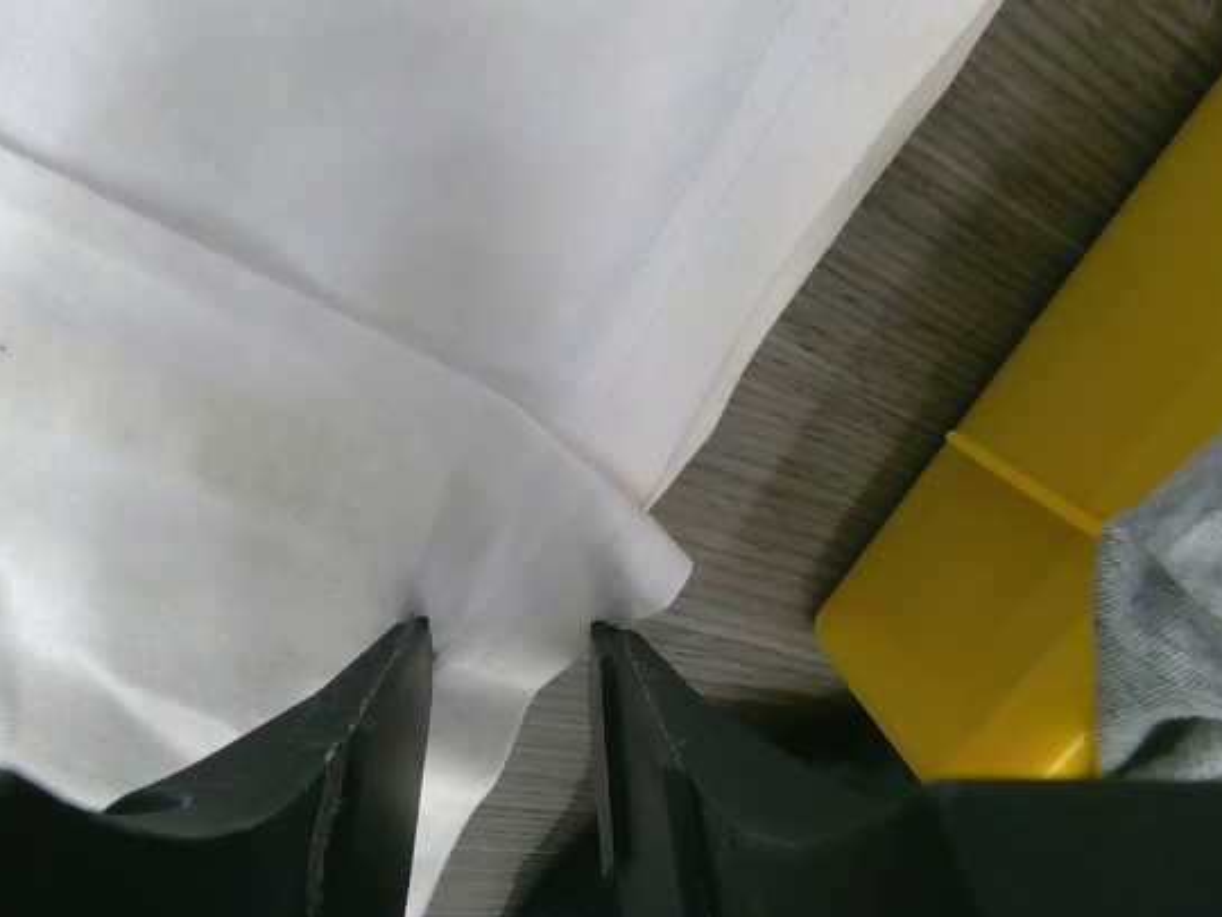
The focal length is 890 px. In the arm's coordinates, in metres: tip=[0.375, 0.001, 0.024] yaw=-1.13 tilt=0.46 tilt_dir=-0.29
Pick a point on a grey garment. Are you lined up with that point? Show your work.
Grey garment: pixel (1173, 553)
Spot straight below the gripper: (496, 625)
Offset right in the picture ≈ 0.057 m
Offset up in the picture ≈ 0.043 m
Picture right, in the arm's axes = (cos(yaw), sin(yaw)) = (cos(-1.13), sin(-1.13)) = (0.427, -0.904)
Picture up, in the arm's axes = (-sin(yaw), cos(yaw)) = (0.904, 0.427)
Move = offset right * picture right + offset up * picture up = 0.057 * (0.427, -0.904) + 0.043 * (0.904, 0.427) = (0.063, -0.033) m
Target = tip + move = (0.375, 0.001) + (0.063, -0.033) = (0.438, -0.032) m
Distance to move = sqrt(0.063^2 + (-0.033)^2) = 0.071 m
Lined up (within 0.02 m)? 0.071 >= 0.02, so no
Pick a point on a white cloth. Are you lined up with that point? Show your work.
White cloth: pixel (247, 329)
Spot straight below the gripper: (496, 625)
Offset right in the picture ≈ -0.035 m
Offset up in the picture ≈ 0.055 m
Picture right, in the arm's axes = (cos(yaw), sin(yaw)) = (cos(-1.13), sin(-1.13)) = (0.427, -0.904)
Picture up, in the arm's axes = (-sin(yaw), cos(yaw)) = (0.904, 0.427)
Move = offset right * picture right + offset up * picture up = -0.035 * (0.427, -0.904) + 0.055 * (0.904, 0.427) = (0.035, 0.055) m
Target = tip + move = (0.375, 0.001) + (0.035, 0.055) = (0.410, 0.056) m
Distance to move = sqrt(0.035^2 + 0.055^2) = 0.065 m
Lined up (within 0.02 m)? 0.065 >= 0.02, so no
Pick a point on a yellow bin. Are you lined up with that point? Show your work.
Yellow bin: pixel (958, 623)
Spot straight below the gripper: (496, 625)
Offset right in the picture ≈ 0.069 m
Offset up in the picture ≈ 0.006 m
Picture right, in the arm's axes = (cos(yaw), sin(yaw)) = (cos(-1.13), sin(-1.13)) = (0.427, -0.904)
Picture up, in the arm's axes = (-sin(yaw), cos(yaw)) = (0.904, 0.427)
Move = offset right * picture right + offset up * picture up = 0.069 * (0.427, -0.904) + 0.006 * (0.904, 0.427) = (0.035, -0.060) m
Target = tip + move = (0.375, 0.001) + (0.035, -0.060) = (0.410, -0.059) m
Distance to move = sqrt(0.035^2 + (-0.060)^2) = 0.069 m
Lined up (within 0.02 m)? 0.069 >= 0.02, so no
